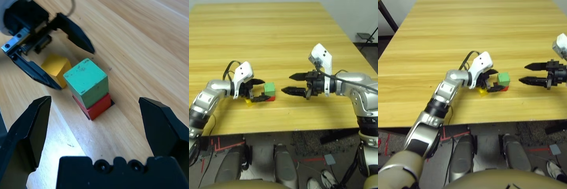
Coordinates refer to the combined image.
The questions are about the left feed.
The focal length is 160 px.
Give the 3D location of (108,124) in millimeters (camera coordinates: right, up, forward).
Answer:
(21, -45, 235)

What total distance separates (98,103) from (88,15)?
0.827 ft

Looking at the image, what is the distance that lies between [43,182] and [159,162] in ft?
0.635

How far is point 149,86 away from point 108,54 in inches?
3.95

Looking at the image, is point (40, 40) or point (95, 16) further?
point (95, 16)

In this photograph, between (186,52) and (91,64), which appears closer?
(91,64)

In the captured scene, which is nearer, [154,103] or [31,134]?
[31,134]

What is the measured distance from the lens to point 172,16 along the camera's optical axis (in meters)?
0.323

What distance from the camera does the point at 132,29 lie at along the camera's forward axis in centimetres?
32.4

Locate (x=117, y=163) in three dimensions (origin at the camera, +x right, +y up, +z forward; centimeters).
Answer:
(0.9, -2.8, 6.3)

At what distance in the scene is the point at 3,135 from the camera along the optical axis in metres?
0.381

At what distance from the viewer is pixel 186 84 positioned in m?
0.247

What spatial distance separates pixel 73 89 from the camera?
0.189 meters

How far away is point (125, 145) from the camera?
215 millimetres

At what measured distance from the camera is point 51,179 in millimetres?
206

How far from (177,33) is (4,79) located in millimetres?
350

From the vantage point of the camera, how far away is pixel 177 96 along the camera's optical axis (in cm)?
23.9
